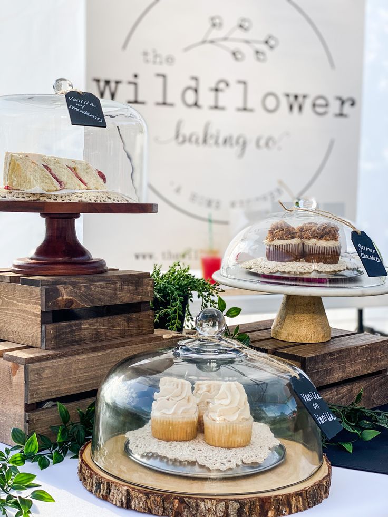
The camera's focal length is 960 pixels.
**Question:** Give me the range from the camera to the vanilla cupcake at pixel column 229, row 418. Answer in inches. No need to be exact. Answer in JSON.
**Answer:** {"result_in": 49}

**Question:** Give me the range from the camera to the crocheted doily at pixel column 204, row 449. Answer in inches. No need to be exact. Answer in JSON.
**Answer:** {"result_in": 49}

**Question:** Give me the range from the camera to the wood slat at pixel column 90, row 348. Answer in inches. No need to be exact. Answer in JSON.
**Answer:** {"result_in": 60}

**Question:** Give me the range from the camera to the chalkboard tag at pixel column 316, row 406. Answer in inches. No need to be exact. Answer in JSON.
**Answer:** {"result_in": 51}

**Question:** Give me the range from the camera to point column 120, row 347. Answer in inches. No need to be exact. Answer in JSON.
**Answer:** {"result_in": 62}

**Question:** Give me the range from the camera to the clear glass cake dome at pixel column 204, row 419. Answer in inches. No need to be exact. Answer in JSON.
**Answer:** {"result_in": 49}

